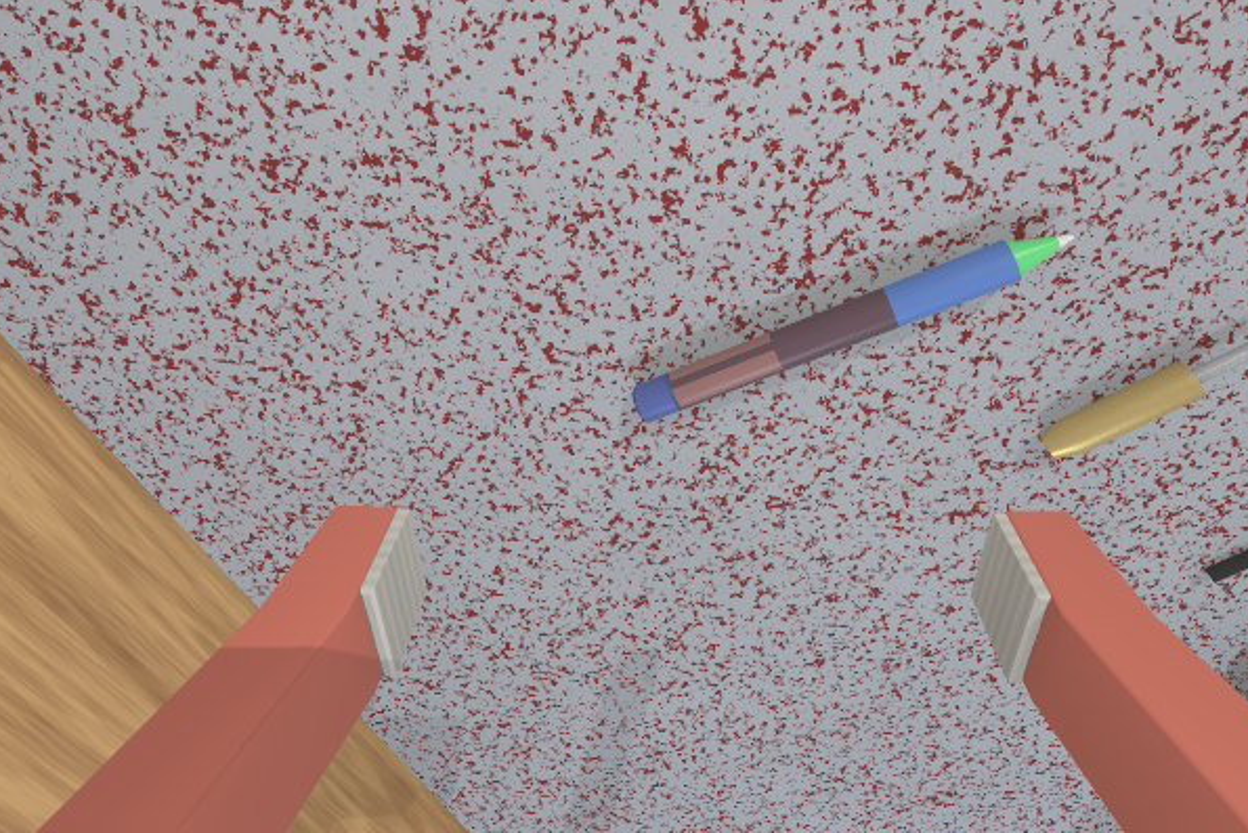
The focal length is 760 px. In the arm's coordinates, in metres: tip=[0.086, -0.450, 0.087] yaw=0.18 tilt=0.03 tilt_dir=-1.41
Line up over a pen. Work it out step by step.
Pen: pixel (844, 326)
Spot straight below the gripper: (688, 254)
Error right in the picture ≈ 0.037 m
Error up in the picture ≈ -0.014 m
Picture right, in the arm's axes = (cos(yaw), sin(yaw)) = (cos(0.18), sin(0.18)) = (0.984, 0.179)
Picture up, in the arm's axes = (-sin(yaw), cos(yaw)) = (-0.179, 0.984)
Move = error right × picture right + error up × picture up = 0.037 × (0.984, 0.179) + (-0.014) × (-0.179, 0.984) = (0.039, -0.007) m
Goal = tip + move = (0.086, -0.450) + (0.039, -0.007) = (0.125, -0.457) m
Length of the move = √(0.039² + (-0.007)²) = 0.040 m
Already lined up (within 0.02 m)? 0.040 ≥ 0.02, so no
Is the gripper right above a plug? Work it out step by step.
Plug: pixel (1142, 401)
Spot straight below the gripper: (688, 254)
Error right in the picture ≈ 0.114 m
Error up in the picture ≈ -0.036 m
Picture right, in the arm's axes = (cos(yaw), sin(yaw)) = (cos(0.18), sin(0.18)) = (0.984, 0.179)
Picture up, in the arm's axes = (-sin(yaw), cos(yaw)) = (-0.179, 0.984)
Move = error right × picture right + error up × picture up = 0.114 × (0.984, 0.179) + (-0.036) × (-0.179, 0.984) = (0.119, -0.015) m
Goal = tip + move = (0.086, -0.450) + (0.119, -0.015) = (0.205, -0.465) m
Length of the move = √(0.119² + (-0.015)²) = 0.120 m
Lined up (within 0.02 m)? 0.120 ≥ 0.02, so no
